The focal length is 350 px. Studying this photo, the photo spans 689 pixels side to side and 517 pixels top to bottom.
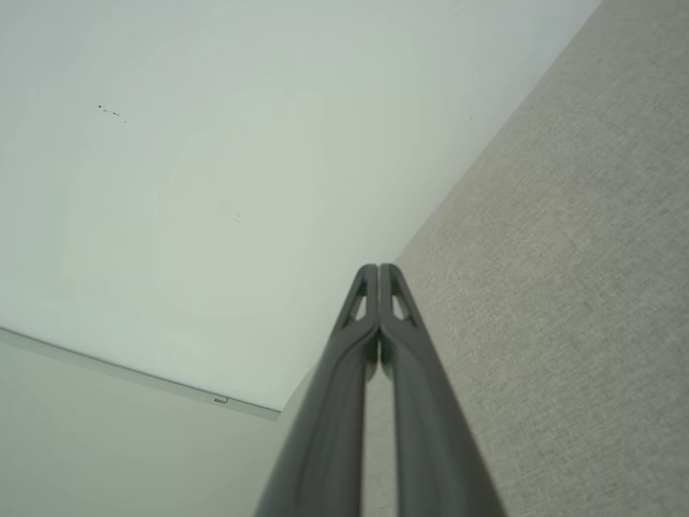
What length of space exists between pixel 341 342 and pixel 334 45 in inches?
21.55

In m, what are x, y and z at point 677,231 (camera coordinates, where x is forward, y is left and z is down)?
(0.150, -0.159, -0.013)

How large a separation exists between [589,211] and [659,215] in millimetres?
43

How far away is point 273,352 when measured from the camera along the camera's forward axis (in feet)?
3.093

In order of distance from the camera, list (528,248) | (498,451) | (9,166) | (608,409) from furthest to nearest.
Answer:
(9,166), (528,248), (498,451), (608,409)

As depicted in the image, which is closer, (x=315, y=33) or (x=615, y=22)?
(x=615, y=22)

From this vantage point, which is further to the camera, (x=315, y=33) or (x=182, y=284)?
(x=182, y=284)

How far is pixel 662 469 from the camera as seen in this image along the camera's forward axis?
0.124 m

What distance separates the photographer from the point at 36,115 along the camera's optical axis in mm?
619

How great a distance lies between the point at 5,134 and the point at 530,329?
85.9cm

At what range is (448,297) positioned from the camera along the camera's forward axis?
30.7 centimetres

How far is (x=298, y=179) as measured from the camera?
2.108 feet

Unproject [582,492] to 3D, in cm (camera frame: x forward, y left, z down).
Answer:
(14.8, -10.9, 10.8)

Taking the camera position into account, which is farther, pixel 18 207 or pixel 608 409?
pixel 18 207

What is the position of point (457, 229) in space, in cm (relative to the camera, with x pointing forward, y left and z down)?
(34.8, -11.5, -3.0)

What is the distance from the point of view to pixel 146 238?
0.757m

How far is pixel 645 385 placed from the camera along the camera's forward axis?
0.460 feet

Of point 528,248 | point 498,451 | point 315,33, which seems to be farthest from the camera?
point 315,33

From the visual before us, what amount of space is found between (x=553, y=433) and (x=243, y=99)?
59.6 centimetres

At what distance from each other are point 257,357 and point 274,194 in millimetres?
500

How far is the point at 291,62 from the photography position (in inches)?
20.97

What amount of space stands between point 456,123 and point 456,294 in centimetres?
37.0

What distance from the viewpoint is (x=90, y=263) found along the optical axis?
0.810m
